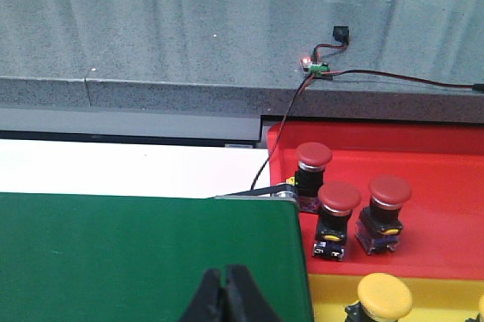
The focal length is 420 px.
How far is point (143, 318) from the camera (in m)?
0.30
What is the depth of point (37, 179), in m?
0.53
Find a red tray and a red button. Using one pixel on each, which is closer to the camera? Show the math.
Red tray: at (448, 162), depth: about 55.0 cm
Red button: at (337, 195), depth: about 38.5 cm
Depths: 38.5 < 55.0
Answer: red button
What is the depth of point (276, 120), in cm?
55.6
